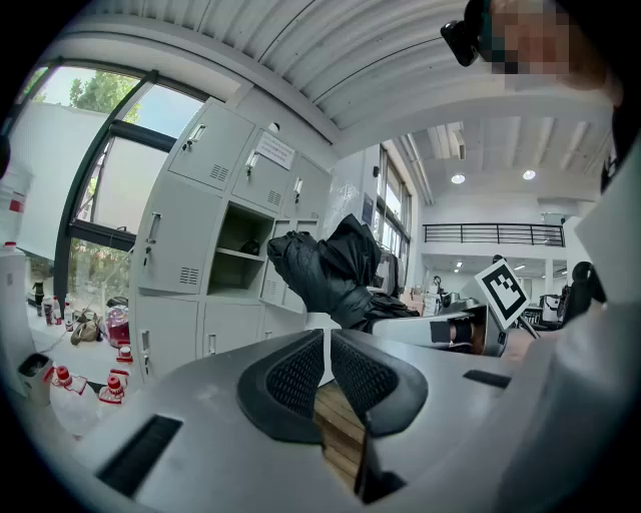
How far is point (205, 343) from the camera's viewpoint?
503 millimetres

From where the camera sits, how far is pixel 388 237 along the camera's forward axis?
3782mm

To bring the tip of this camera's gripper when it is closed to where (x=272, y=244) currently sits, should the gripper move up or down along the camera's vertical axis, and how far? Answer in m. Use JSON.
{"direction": "up", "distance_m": 0.070}

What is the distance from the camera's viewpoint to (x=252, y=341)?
2.167 feet

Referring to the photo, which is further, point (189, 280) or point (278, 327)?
point (278, 327)

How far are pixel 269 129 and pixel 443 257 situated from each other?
6.833 meters

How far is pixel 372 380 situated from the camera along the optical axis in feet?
0.210

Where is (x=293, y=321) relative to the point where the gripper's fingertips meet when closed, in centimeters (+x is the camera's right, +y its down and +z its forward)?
(-17.4, 32.7, 72.2)

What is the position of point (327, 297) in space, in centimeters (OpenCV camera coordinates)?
(0.6, 5.1, 18.3)

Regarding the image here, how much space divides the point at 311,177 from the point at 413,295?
447.7cm

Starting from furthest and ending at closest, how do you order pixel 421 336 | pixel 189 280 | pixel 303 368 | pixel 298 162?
pixel 298 162 > pixel 189 280 > pixel 421 336 > pixel 303 368

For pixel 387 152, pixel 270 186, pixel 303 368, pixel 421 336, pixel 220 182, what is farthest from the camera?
pixel 387 152

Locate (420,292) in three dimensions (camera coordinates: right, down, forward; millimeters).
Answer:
(3013, 1119, 4133)

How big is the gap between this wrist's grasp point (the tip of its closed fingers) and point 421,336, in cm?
9.0

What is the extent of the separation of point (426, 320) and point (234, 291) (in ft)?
2.822

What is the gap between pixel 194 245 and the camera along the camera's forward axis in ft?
1.588

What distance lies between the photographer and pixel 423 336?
119mm

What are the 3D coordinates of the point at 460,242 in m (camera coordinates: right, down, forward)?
(5.398, -0.508, 4.712)

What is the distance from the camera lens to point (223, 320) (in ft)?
1.866

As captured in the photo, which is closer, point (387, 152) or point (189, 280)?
point (189, 280)

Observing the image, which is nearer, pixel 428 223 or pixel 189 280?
pixel 189 280

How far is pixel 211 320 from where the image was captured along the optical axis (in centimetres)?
53.1

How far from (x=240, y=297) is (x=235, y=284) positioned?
36.6cm

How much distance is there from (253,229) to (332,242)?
2.999 ft

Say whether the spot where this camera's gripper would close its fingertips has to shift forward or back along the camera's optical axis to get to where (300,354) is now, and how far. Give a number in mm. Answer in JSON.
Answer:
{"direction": "back", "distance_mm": 33}

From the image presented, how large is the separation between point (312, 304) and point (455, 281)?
7.168 m

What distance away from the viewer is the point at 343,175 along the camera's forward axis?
72.09 inches
